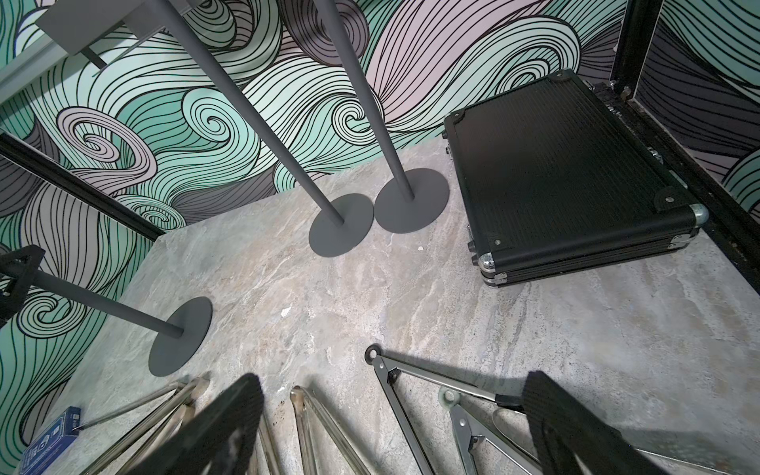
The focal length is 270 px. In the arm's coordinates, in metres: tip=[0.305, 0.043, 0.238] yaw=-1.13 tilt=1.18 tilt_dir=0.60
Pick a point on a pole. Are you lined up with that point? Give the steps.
Pole: at (267, 134)
Going straight down, the gripper lands at: (469, 440)
Offset right in the image ≈ -0.184 m
Offset up in the image ≈ 0.298 m
Image right, in the arm's axes = (cos(yaw), sin(yaw)) = (cos(-1.13), sin(-1.13)) = (0.427, -0.904)
Image up, in the arm's axes = (-sin(yaw), cos(yaw)) = (0.904, 0.427)
Move = offset right * image right + offset up * image up = -0.184 * (0.427, -0.904) + 0.298 * (0.904, 0.427) = (0.191, 0.294) m
Goal = tip + move = (0.305, 0.043) + (0.191, 0.294) = (0.496, 0.337) m
Length of the move = sqrt(0.191^2 + 0.294^2) = 0.351 m
Lined up (within 0.02 m)? 0.351 >= 0.02, so no
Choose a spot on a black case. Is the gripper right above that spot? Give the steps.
Black case: at (574, 202)
Going straight down, the gripper lands at: (469, 440)
Offset right in the image ≈ 0.159 m
Offset up in the image ≈ 0.200 m
Image right, in the arm's axes = (cos(yaw), sin(yaw)) = (cos(-1.13), sin(-1.13)) = (0.427, -0.904)
Image up, in the arm's axes = (-sin(yaw), cos(yaw)) = (0.904, 0.427)
Move = offset right * image right + offset up * image up = 0.159 * (0.427, -0.904) + 0.200 * (0.904, 0.427) = (0.249, -0.058) m
Goal = tip + move = (0.305, 0.043) + (0.249, -0.058) = (0.554, -0.015) m
Length of the move = sqrt(0.249^2 + (-0.058)^2) = 0.256 m
Lined up (within 0.02 m)? 0.256 >= 0.02, so no
